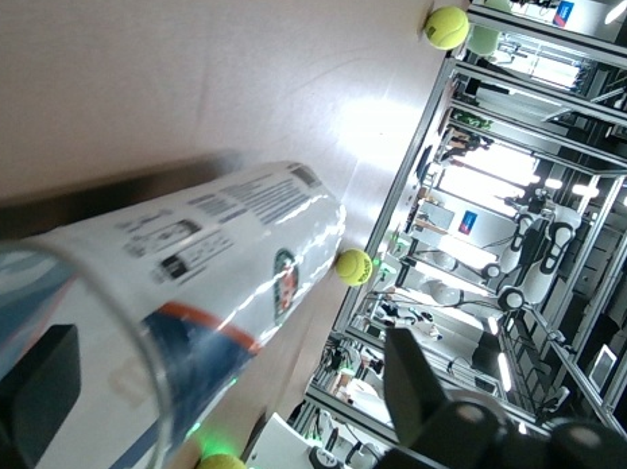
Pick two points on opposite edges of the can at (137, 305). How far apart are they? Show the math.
Actual size: about 7.0 cm
Edges: (110, 212), (179, 445)
Apparent size = sqrt((179 - 110)^2 + (445 - 212)^2) = 243 px
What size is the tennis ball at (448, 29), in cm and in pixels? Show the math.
Actual size: about 6.8 cm
Edges: (438, 9), (456, 45)
Apparent size = sqrt((456 - 438)^2 + (45 - 9)^2) = 40 px
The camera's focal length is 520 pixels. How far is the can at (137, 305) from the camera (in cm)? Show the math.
Depth = focal length * actual size / apparent size = 520 * 7.0 / 243 = 15.0 cm
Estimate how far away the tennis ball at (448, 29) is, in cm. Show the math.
Depth = focal length * actual size / apparent size = 520 * 6.8 / 40 = 88.4 cm
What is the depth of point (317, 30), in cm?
35.4
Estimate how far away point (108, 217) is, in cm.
16.4
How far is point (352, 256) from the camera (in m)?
1.005
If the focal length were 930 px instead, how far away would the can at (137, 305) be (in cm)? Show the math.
Depth = focal length * actual size / apparent size = 930 * 7.0 / 243 = 26.8 cm
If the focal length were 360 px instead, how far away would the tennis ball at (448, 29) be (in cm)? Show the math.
Depth = focal length * actual size / apparent size = 360 * 6.8 / 40 = 61.2 cm
